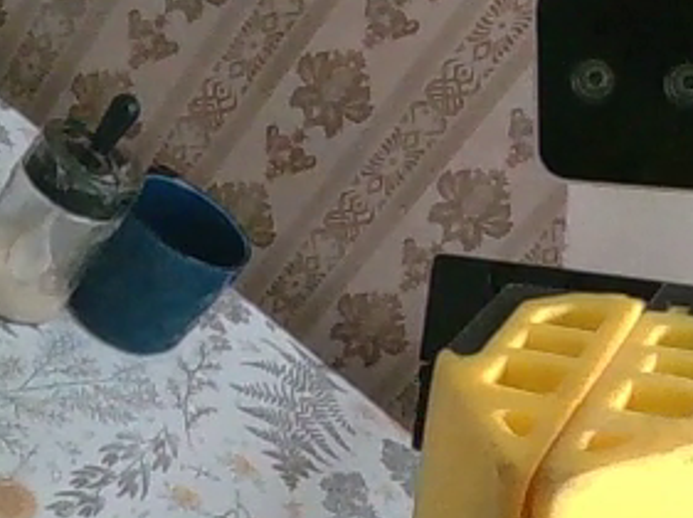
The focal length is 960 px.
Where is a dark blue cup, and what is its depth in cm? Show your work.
Pixel: (159, 279)
Edges: (111, 345), (210, 200)
Size in the image = √((210 - 111)² + (345 - 200)²) = 176 px
True size ≈ 11.4 cm
Depth = focal length × true size / size in the image = 960 × 11.4 / 176 = 62.2 cm
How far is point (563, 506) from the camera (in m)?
0.114
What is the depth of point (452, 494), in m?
0.132
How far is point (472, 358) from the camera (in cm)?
14.6
